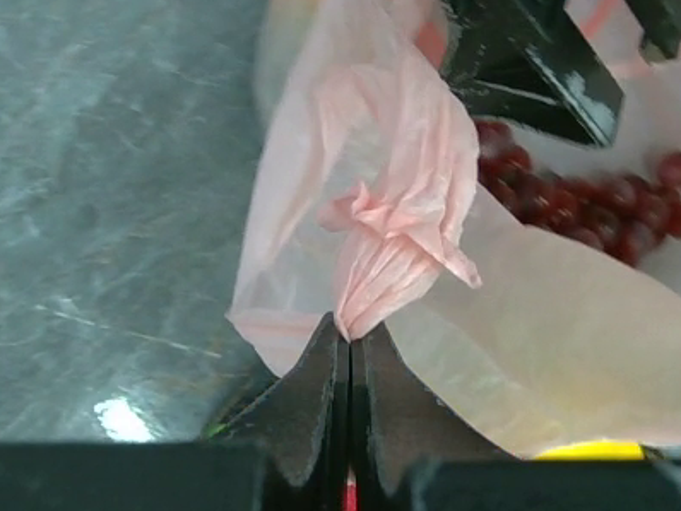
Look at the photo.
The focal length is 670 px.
point x=384, y=416 z distance from camera: 9 centimeters
closer to camera (point x=351, y=301 vs point x=120, y=334): point x=351, y=301
3D dist point x=521, y=199 to point x=19, y=110: 25 centimeters
point x=19, y=110 camera distance: 33 centimeters
point x=103, y=296 depth from viewpoint: 34 centimeters
dist point x=120, y=334 to point x=351, y=301: 24 centimeters
